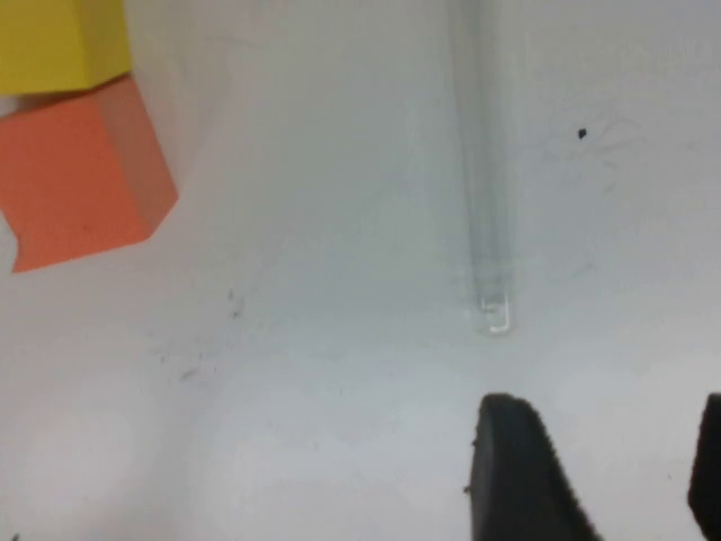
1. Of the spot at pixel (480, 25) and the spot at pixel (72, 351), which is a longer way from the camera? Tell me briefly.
That would be the spot at pixel (72, 351).
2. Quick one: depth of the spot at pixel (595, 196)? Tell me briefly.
The camera is 0.212 m from the spot at pixel (595, 196).
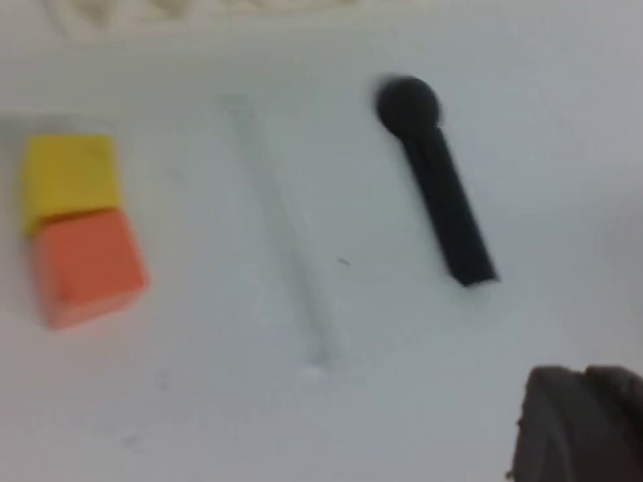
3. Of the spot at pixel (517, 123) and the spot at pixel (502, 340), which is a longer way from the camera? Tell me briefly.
That would be the spot at pixel (517, 123).
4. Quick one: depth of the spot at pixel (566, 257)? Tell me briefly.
The camera is 0.443 m from the spot at pixel (566, 257).
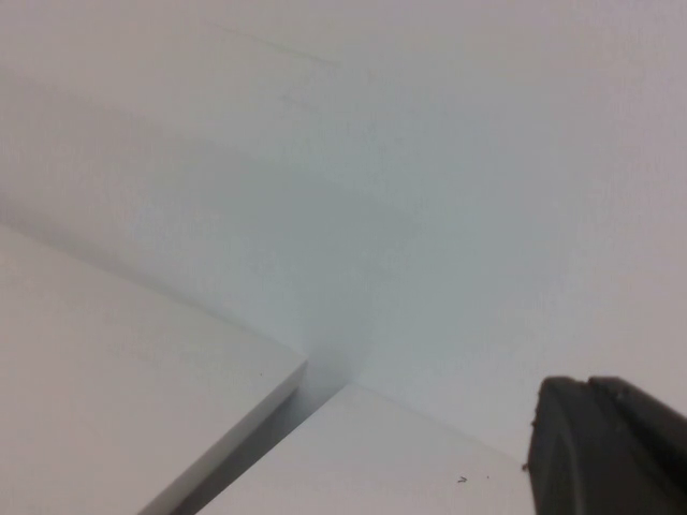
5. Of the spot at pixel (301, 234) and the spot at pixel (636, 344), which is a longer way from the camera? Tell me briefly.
That would be the spot at pixel (301, 234).
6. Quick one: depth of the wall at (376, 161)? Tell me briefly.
The camera is 0.492 m from the wall at (376, 161).
